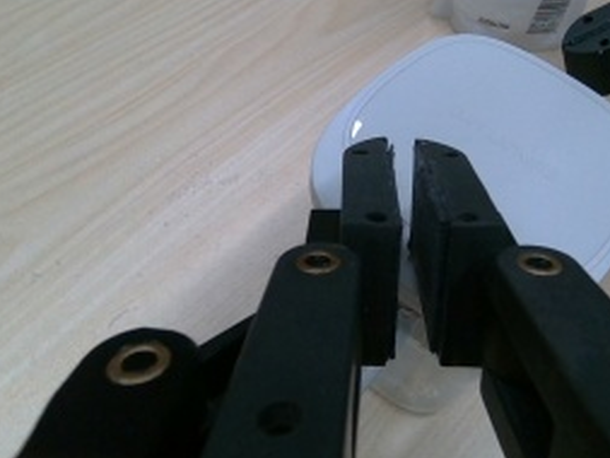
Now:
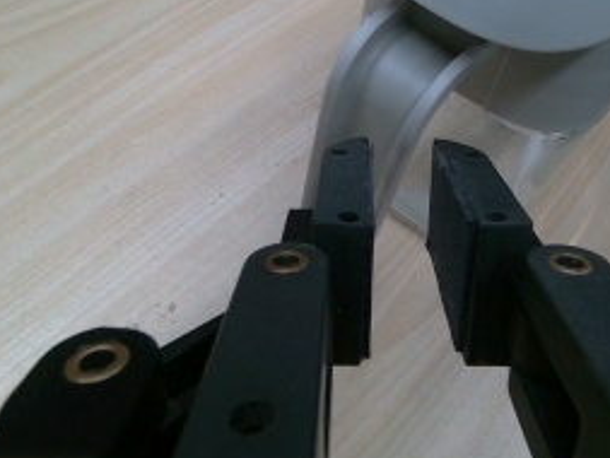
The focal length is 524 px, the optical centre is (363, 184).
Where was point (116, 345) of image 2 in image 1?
on the gripper
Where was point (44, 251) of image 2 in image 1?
hidden
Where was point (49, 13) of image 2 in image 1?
[57, 171]
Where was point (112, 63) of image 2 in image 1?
[112, 223]
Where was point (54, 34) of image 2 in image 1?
[61, 194]
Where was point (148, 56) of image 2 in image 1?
[145, 213]
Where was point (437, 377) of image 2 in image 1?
out of view
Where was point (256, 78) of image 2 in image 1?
[242, 231]
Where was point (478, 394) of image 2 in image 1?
out of view
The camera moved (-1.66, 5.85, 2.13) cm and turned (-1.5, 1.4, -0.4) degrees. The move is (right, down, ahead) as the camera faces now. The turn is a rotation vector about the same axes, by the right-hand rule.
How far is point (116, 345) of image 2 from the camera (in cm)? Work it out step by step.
Match in image 1: it moves with the camera, so can't triangulate
Estimated depth ≈ 6.1 cm
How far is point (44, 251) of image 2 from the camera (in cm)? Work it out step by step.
Match in image 1: hidden, so can't triangulate
Estimated depth ≈ 16.1 cm
